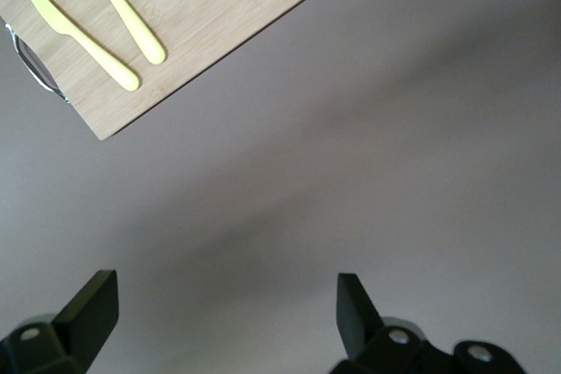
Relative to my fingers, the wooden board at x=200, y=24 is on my left.
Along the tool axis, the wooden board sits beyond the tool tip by 10in.
